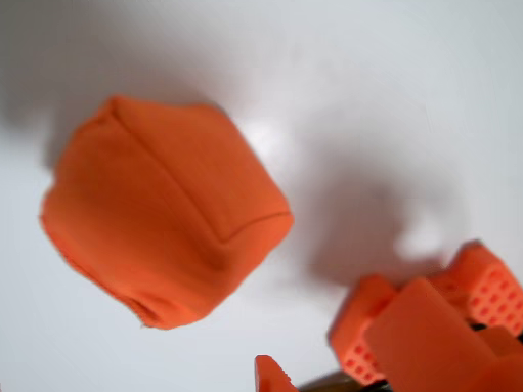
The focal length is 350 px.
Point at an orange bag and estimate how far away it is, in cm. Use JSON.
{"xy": [164, 208], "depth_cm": 9.7}
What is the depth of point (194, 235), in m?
0.096
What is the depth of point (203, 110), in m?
0.133
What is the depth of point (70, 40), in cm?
12.8
